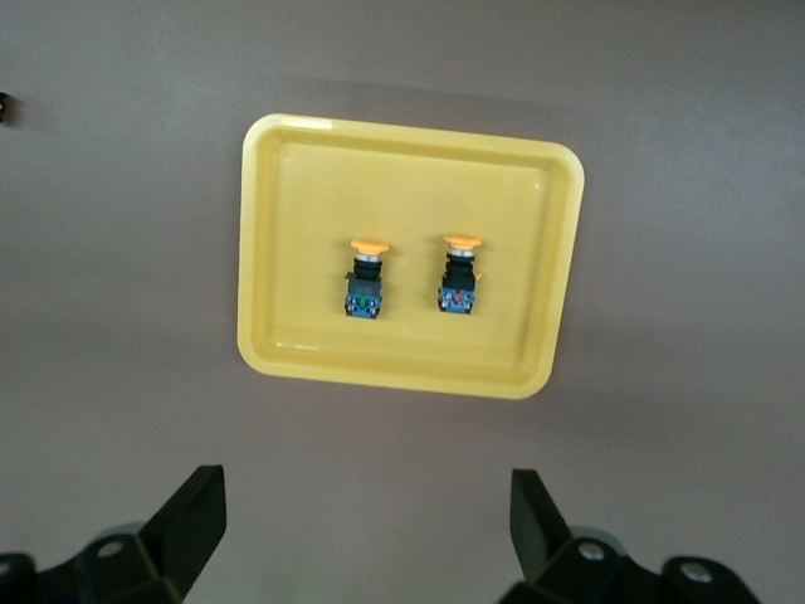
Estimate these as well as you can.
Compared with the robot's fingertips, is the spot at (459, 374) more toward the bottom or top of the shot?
The spot at (459, 374) is closer to the top edge than the robot's fingertips.
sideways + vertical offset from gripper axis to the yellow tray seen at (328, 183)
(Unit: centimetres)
Move the gripper 6.5 cm left and 14.4 cm up.
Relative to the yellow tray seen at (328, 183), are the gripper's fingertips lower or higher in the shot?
The gripper's fingertips are lower in the shot.
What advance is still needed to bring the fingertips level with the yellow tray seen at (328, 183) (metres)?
0.356 m along the approach axis.
